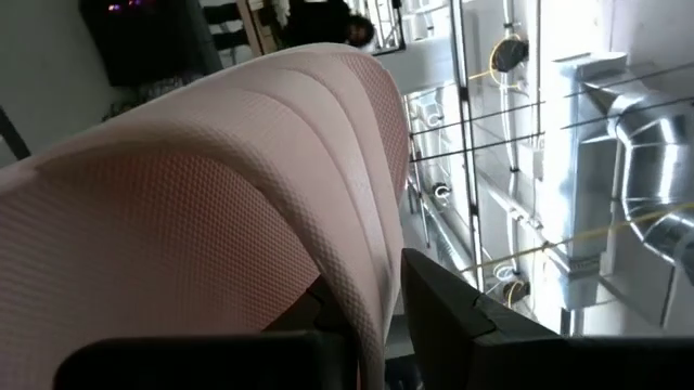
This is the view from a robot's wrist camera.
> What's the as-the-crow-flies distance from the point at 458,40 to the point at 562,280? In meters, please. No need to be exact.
2.3
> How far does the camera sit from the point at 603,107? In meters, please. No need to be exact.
2.1
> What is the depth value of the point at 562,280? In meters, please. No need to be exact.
2.8
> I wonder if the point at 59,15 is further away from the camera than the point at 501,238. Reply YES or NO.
NO
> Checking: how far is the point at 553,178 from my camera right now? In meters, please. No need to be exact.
2.7
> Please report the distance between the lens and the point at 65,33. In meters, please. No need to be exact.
1.7
